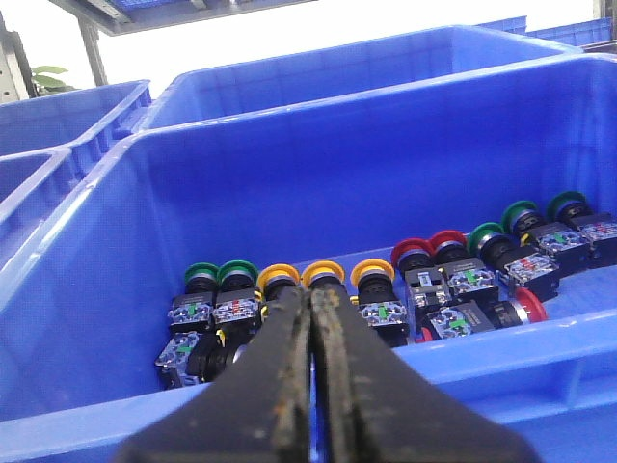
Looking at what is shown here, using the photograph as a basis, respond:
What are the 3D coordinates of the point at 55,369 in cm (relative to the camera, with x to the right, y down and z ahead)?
(-12.1, 7.6, 22.7)

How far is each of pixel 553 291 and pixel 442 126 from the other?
0.542 feet

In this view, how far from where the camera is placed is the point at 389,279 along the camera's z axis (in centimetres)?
39.8

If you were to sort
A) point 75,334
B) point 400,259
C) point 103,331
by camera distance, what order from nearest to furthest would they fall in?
point 75,334 → point 103,331 → point 400,259

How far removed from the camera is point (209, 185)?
0.431 meters

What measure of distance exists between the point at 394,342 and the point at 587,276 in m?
0.180

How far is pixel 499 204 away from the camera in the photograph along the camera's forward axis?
0.466m

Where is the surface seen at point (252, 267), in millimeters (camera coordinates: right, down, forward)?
(-53, 53, 435)

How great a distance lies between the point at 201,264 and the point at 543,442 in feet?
1.079

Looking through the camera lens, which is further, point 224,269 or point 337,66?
point 337,66

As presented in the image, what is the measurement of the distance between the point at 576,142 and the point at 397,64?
0.343m

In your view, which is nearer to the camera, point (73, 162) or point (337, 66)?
point (73, 162)

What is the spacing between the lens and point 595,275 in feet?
1.297

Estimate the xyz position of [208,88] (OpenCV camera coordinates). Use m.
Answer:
(-0.152, -0.183, 0.714)

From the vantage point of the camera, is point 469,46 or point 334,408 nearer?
point 334,408

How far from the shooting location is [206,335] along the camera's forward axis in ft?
1.177

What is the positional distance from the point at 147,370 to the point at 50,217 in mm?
127

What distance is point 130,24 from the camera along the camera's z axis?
6.284 feet

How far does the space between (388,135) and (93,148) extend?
0.908ft

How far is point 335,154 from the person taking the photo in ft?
1.409

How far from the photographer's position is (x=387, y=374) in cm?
7.5

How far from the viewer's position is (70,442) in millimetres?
134

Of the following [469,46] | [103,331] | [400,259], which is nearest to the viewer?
[103,331]
